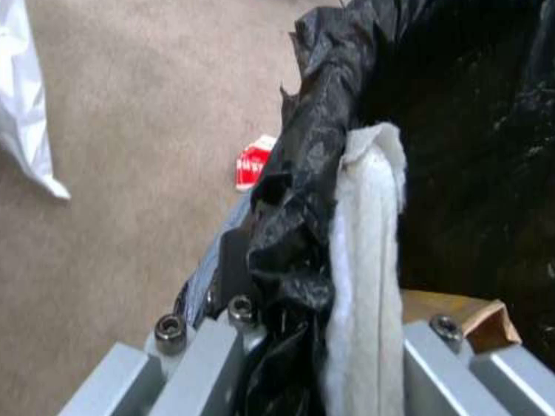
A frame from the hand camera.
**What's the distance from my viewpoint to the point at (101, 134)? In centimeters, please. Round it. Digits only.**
74

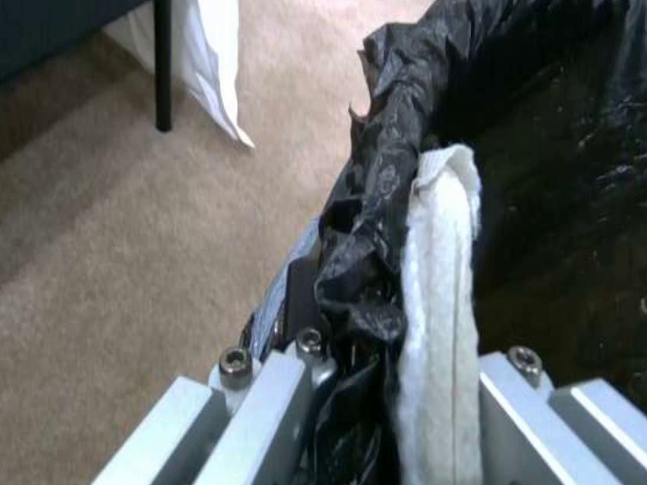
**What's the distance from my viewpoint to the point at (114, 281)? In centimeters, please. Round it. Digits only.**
47

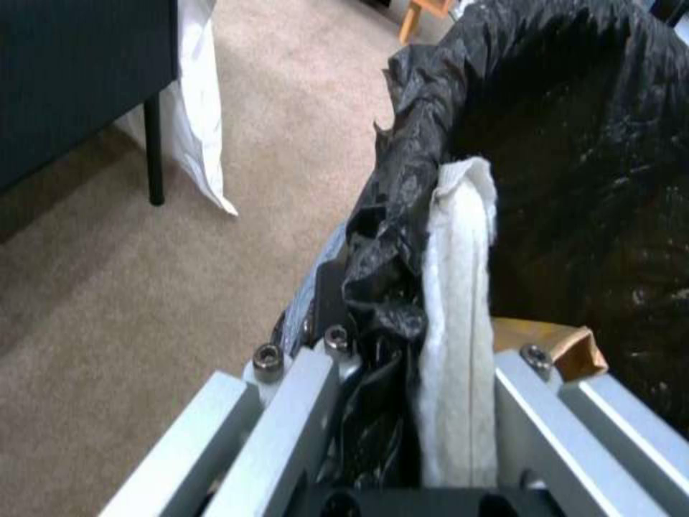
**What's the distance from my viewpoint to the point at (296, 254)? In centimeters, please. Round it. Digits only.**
72

